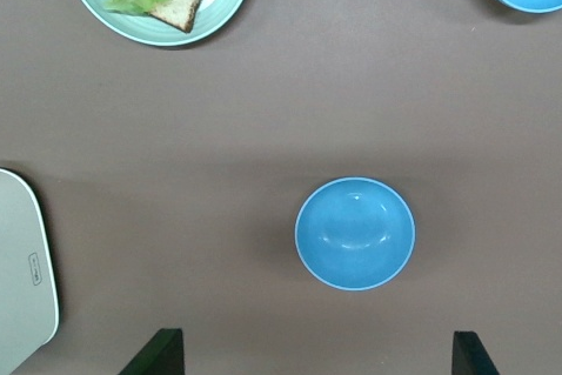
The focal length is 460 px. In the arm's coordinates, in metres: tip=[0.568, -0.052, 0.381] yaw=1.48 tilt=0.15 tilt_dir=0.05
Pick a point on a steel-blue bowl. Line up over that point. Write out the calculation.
Steel-blue bowl: at (356, 233)
Going straight down, the gripper lands at: (333, 145)
Gap right in the image ≈ 0.026 m
Gap up in the image ≈ -0.108 m
Image right, in the arm's axes = (cos(yaw), sin(yaw)) = (cos(1.48), sin(1.48)) = (0.091, 0.996)
Image up, in the arm's axes = (-sin(yaw), cos(yaw)) = (-0.996, 0.091)
Move = gap right × image right + gap up × image up = 0.026 × (0.091, 0.996) + (-0.108) × (-0.996, 0.091) = (0.110, 0.016) m
New position = tip + move = (0.568, -0.052) + (0.110, 0.016) = (0.678, -0.036) m
Distance to move = √(0.110² + 0.016²) = 0.111 m
Lined up before moving (within 0.02 m)? 0.111 ≥ 0.02, so no
